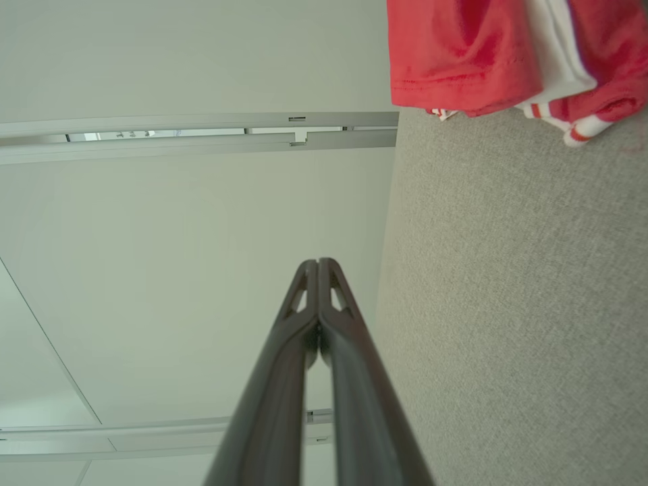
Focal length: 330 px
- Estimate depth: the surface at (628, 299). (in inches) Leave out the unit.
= 5.6
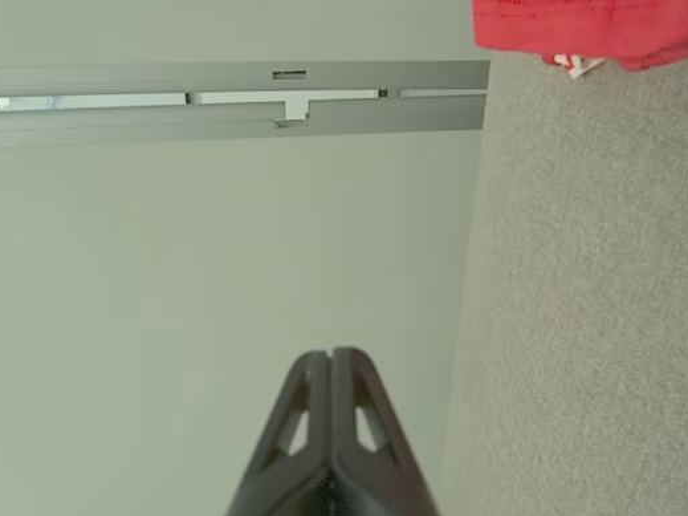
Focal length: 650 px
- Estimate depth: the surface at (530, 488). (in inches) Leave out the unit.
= 13.4
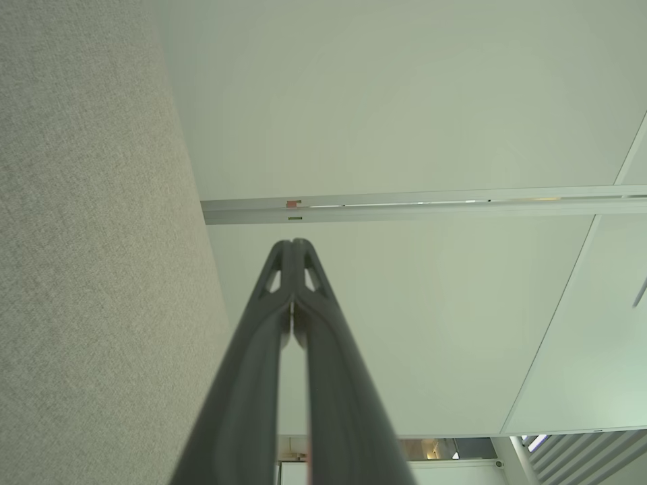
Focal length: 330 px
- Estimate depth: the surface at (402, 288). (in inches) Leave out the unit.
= 36.8
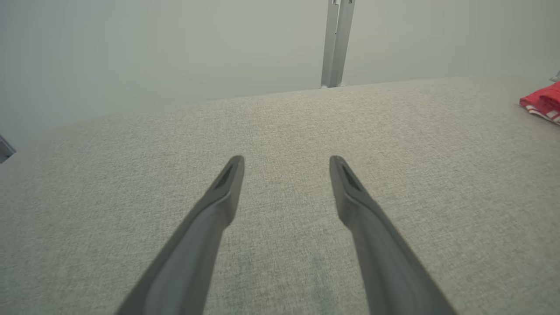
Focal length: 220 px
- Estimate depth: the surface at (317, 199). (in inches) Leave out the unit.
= 7.2
